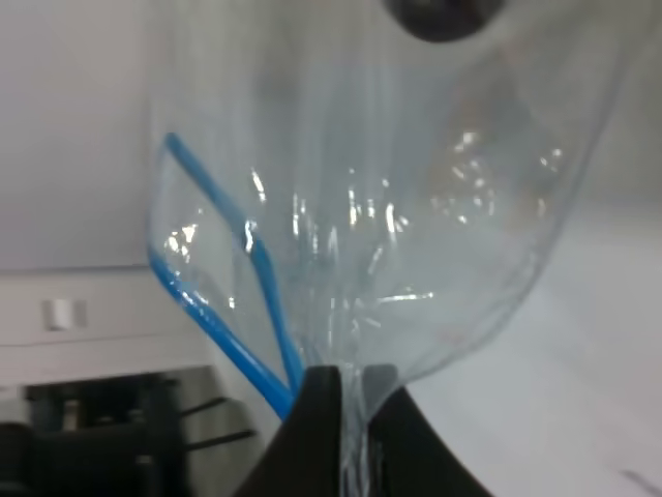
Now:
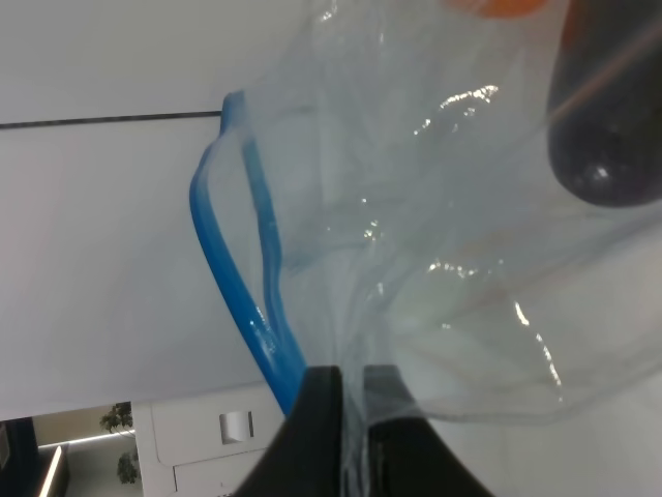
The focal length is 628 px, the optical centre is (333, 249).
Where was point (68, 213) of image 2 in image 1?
out of view
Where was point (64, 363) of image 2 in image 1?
out of view
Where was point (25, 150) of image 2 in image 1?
out of view
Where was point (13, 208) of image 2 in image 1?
out of view
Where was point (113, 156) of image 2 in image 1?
out of view
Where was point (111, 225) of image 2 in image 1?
out of view
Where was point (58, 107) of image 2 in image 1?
out of view
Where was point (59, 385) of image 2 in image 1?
out of view
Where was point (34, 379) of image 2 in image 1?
out of view
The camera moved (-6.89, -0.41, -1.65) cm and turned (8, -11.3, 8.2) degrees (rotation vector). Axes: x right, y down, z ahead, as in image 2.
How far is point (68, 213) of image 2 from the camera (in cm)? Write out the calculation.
In image 1: out of view, so can't triangulate
Depth by eye ≈ 64.1 cm
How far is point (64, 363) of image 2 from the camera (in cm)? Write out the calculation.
In image 1: out of view, so can't triangulate
Depth by eye ≈ 66.9 cm
